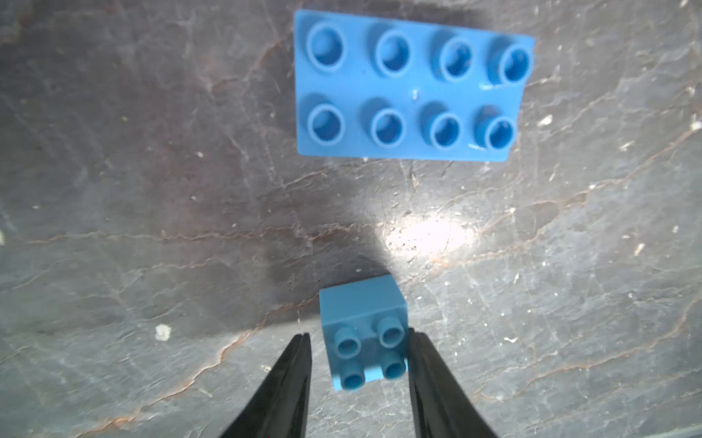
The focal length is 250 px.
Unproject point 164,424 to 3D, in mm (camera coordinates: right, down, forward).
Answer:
(-91, 95, 117)

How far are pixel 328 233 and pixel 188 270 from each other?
0.055m

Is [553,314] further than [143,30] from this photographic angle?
Yes

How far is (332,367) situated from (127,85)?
109mm

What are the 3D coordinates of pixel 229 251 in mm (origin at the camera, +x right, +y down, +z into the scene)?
(-48, 13, 94)

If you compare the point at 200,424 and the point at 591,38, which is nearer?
the point at 591,38

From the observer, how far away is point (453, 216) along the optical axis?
102 mm

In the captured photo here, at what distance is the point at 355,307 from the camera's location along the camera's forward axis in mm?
90

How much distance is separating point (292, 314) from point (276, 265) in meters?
0.024

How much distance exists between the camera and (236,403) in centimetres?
11.9

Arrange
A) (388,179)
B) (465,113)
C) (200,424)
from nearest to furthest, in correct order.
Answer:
(465,113) → (388,179) → (200,424)

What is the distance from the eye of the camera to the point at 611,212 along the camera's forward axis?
0.112m

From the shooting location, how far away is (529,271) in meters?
0.116

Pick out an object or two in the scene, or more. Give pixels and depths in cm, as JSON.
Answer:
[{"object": "short blue brick", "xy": [365, 333], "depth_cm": 8.8}, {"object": "long blue brick", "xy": [410, 87], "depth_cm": 6.4}]

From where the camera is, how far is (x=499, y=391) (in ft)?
0.468

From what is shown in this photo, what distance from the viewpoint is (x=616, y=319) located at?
5.37 inches

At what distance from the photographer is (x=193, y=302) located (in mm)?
99
